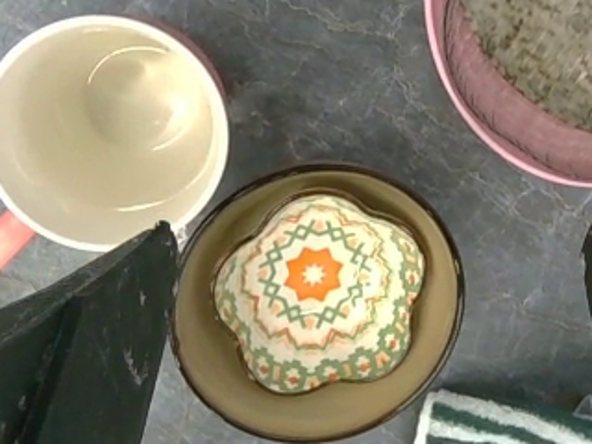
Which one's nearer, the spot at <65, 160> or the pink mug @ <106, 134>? The spot at <65, 160>.
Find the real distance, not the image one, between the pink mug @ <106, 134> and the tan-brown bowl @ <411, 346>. 0.176 m.
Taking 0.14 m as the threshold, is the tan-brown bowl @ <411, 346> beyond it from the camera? Yes.
